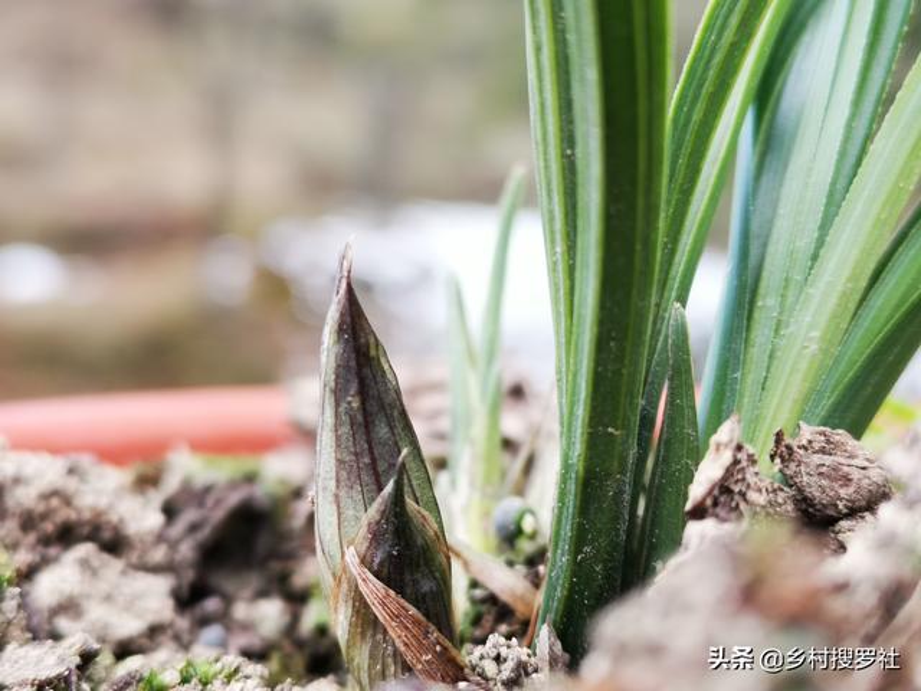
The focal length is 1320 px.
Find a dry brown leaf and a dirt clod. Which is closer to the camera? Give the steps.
Dry brown leaf: at (409, 628), depth ~ 13.0 cm
Dirt clod: at (100, 599), depth ~ 16.1 cm
Depths: 13.0 < 16.1
Closer to the camera: dry brown leaf
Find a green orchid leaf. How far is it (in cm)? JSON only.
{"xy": [671, 457], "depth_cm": 13.2}
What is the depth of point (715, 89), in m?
0.13
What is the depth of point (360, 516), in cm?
13.0
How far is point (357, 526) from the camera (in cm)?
13.0
